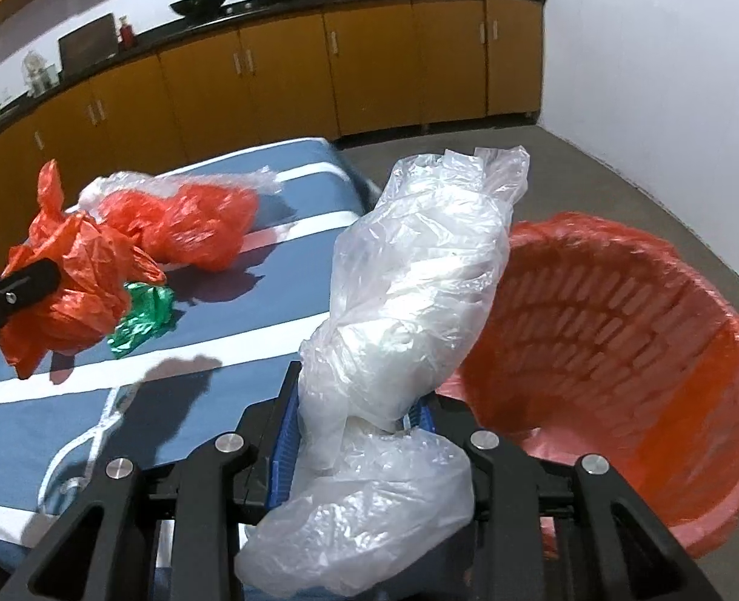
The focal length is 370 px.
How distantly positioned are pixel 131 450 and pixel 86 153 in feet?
6.234

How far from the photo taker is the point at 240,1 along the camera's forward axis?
1480 mm

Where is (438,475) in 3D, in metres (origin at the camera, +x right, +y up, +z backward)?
(0.014, -0.036, -0.071)

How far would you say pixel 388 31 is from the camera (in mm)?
1372

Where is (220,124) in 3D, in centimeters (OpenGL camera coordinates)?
(-68.8, 80.9, -149.9)

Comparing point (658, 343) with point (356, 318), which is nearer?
point (356, 318)

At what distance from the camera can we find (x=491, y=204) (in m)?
0.098

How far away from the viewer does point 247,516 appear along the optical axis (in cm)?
6.5

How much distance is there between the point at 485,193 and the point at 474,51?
1895 millimetres

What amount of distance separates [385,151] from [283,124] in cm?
50.1

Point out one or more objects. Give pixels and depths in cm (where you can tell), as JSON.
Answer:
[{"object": "clear bag", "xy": [407, 320]}, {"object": "red basket", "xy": [631, 338], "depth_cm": 31.3}]

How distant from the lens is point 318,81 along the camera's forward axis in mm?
1475

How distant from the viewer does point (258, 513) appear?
0.213 feet

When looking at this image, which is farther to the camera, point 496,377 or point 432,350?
point 496,377

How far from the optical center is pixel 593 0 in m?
1.029

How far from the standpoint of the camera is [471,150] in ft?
5.287

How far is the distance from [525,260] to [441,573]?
245 mm

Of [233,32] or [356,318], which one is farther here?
[233,32]
